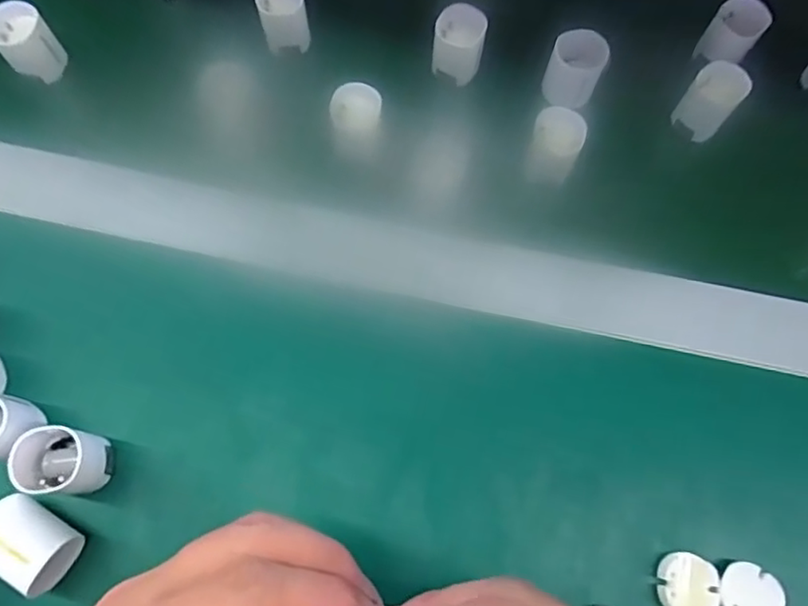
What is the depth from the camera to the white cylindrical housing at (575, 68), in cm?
36.2
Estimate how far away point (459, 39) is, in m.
0.35
